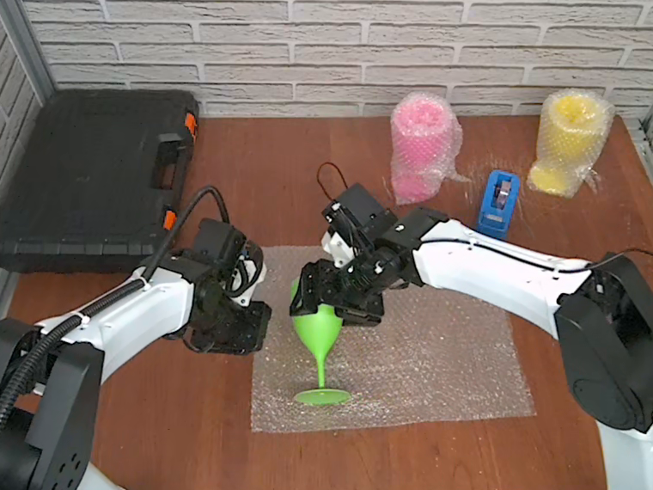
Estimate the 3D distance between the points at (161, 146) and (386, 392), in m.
0.56
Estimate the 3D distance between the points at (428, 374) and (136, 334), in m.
0.49
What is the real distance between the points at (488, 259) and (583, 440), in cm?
42.1
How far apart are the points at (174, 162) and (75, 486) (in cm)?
68.2
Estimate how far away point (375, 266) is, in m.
0.69
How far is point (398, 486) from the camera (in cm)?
81.8
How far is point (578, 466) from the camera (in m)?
0.83
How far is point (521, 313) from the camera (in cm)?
57.5
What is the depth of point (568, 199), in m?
1.10
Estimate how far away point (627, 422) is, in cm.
51.7
